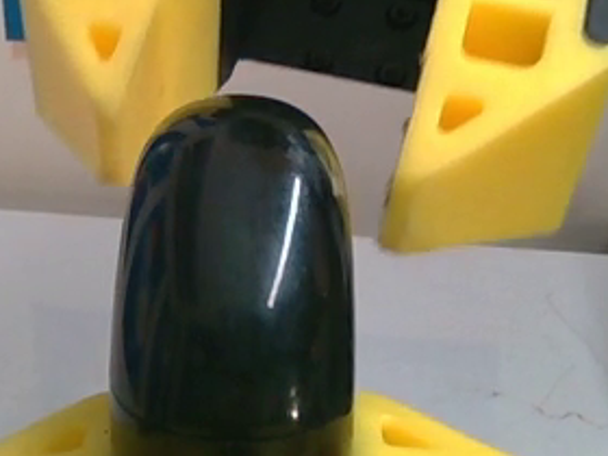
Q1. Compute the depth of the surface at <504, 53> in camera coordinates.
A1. I'd estimate 121 mm.

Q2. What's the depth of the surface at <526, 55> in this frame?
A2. That's 121 mm.

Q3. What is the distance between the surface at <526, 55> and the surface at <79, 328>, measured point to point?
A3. Around 442 mm, point to point.

